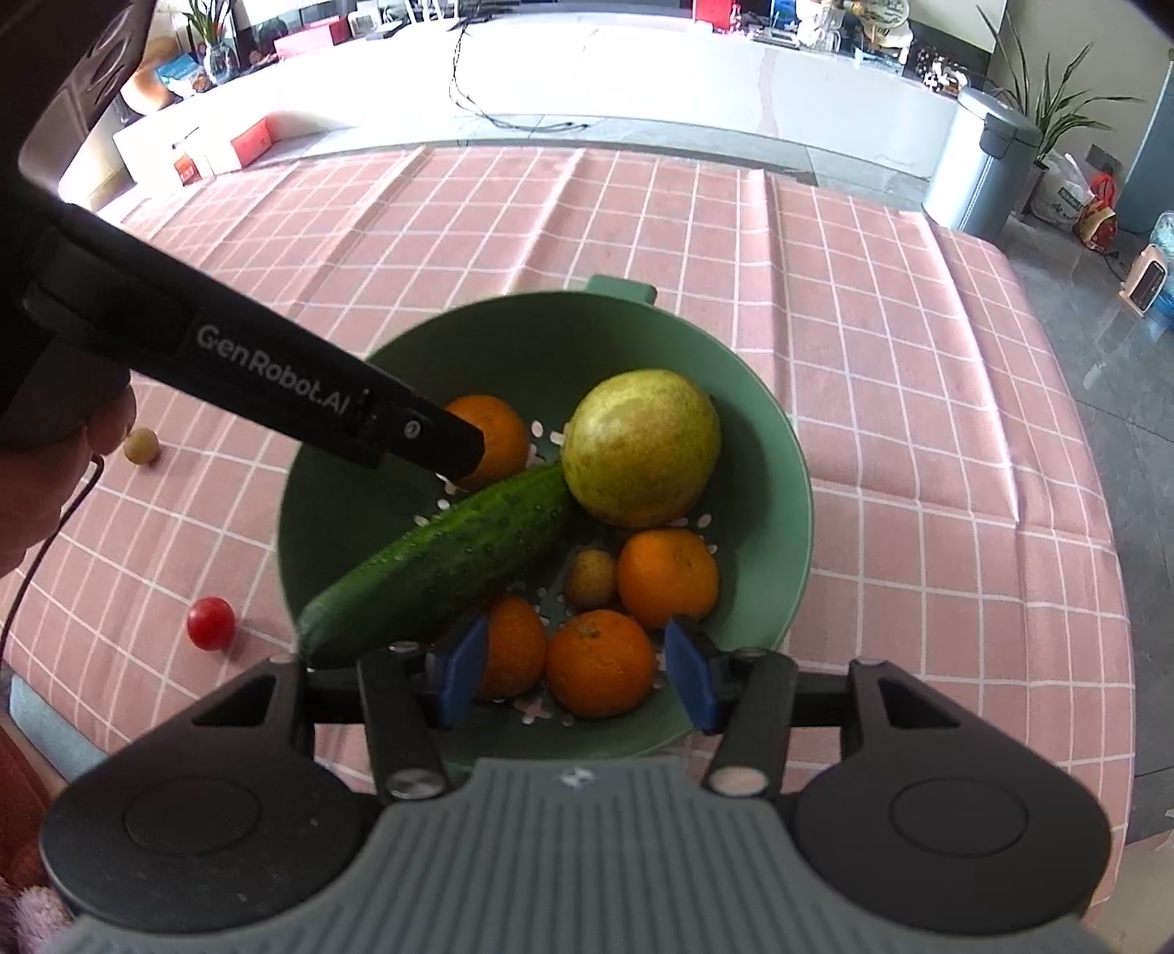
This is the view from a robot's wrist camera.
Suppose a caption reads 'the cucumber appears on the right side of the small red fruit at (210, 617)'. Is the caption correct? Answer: Yes
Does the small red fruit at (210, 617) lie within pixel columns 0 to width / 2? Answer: Yes
